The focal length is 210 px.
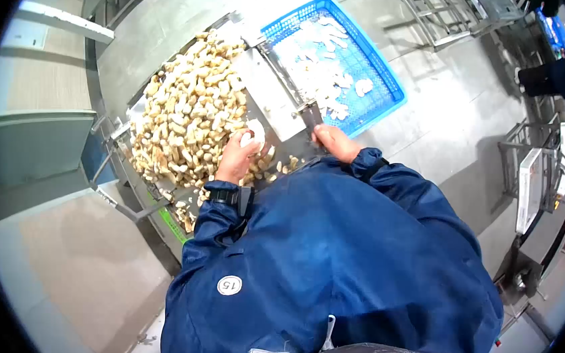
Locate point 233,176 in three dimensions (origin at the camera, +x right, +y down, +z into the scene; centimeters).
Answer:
(-11.5, 0.1, 47.0)

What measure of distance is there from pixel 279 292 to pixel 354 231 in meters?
0.103

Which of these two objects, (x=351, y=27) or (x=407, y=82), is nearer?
(x=351, y=27)

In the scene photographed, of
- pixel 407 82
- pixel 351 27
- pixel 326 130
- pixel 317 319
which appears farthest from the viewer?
pixel 407 82

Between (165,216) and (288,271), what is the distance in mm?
843

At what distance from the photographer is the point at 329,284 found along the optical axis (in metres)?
0.179

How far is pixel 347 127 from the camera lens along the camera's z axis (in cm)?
79.9

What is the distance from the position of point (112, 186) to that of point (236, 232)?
1447 millimetres

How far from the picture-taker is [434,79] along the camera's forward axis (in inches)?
44.23

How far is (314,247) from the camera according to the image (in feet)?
0.703

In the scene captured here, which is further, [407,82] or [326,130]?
[407,82]

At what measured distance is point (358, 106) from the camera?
758mm

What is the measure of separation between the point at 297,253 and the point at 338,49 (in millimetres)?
837

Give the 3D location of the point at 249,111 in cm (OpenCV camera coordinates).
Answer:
(-10.0, -19.3, 59.2)

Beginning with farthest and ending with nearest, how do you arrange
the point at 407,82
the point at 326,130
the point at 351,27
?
the point at 407,82
the point at 351,27
the point at 326,130

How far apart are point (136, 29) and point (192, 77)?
5.120 feet

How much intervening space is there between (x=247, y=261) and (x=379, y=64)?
0.833 m

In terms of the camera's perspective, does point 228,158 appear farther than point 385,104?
No

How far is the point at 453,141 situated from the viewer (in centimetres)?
114.1

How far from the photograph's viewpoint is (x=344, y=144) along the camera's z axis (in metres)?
0.437

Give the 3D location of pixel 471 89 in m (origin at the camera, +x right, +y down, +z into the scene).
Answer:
(1.614, -0.720, 1.077)

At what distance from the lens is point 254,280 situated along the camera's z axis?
0.213 m

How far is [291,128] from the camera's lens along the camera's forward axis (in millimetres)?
575
